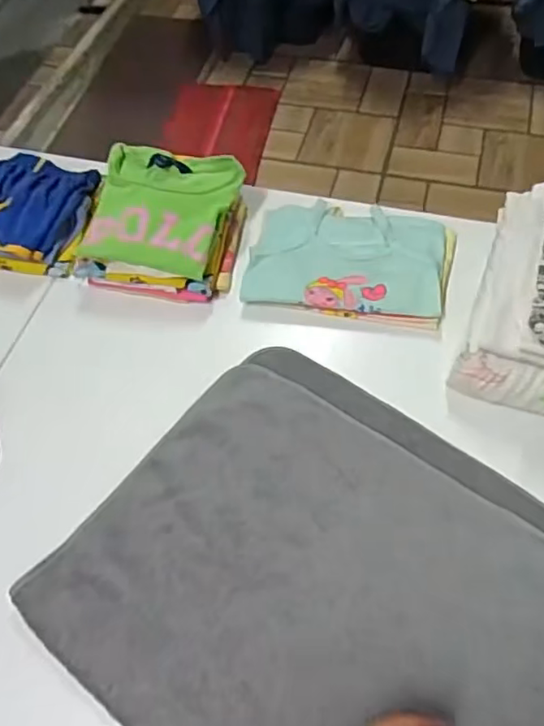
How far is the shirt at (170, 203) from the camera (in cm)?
74.5
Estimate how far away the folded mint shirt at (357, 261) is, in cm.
75.2
